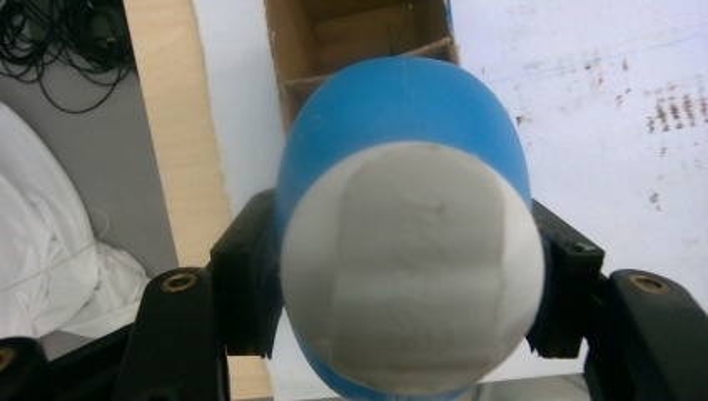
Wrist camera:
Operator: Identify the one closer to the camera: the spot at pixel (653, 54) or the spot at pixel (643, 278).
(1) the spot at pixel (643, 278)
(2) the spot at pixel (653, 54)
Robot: 1
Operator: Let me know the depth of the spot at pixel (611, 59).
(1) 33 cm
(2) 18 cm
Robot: 1
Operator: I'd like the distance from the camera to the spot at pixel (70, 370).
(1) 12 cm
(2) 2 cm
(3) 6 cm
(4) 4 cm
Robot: 3
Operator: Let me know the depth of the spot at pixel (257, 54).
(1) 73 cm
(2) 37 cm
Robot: 2
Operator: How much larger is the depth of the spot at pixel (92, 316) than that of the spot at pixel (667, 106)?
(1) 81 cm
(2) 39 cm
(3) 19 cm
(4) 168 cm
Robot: 1
